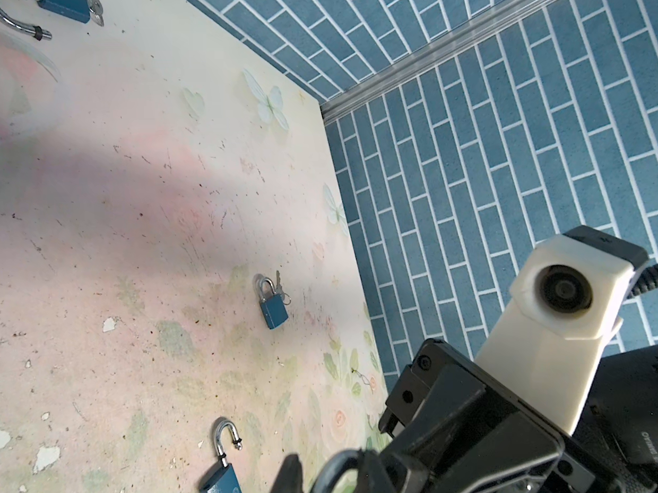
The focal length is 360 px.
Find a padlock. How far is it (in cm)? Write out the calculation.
Position in the image: (273, 300)
Edges: (267, 277), (281, 323)
Span in pixels = sqrt((281 - 267)**2 + (323 - 277)**2) = 48 px
True span ~ 6.3 cm
Depth = focal length * true span / span in pixels = 360 * 6.3 / 48 = 47.2 cm
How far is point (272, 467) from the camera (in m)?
0.421
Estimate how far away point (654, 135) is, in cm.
59.0
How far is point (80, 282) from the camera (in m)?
0.290
